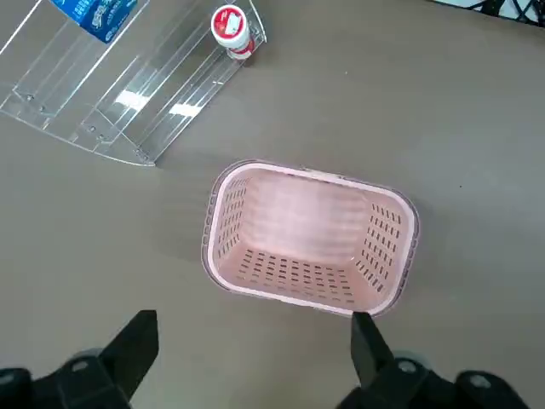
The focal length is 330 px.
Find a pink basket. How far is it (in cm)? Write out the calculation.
Pixel: (306, 175)
Opposite edges: (206, 216), (412, 260)
Size in the image = √((412 − 206)² + (260 − 216)²) = 211 px
Physical size ≈ 30.1 cm
Depth = focal length × physical size ÷ size in the image = 330 × 30.1 ÷ 211 = 47.1 cm
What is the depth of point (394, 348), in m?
0.681
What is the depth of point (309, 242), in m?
0.648
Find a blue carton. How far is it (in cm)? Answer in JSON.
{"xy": [94, 13], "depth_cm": 36.9}
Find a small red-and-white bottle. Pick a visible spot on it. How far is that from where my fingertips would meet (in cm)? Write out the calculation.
Where the fingertips would meet: at (256, 316), depth ≈ 15.6 cm
Small red-and-white bottle: at (230, 30), depth ≈ 48.4 cm
Forward = object depth − fingertip depth = 48.4 − 15.6 = 32.8 cm
Right of the fingertips ≈ -5.6 cm
Down from the fingertips ≈ -31.4 cm
Straight-line distance = √(forward² + right² + down²) = √(32.8² + (-5.6)² + (-31.4)²) = 45.8 cm
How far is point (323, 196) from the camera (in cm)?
62.9
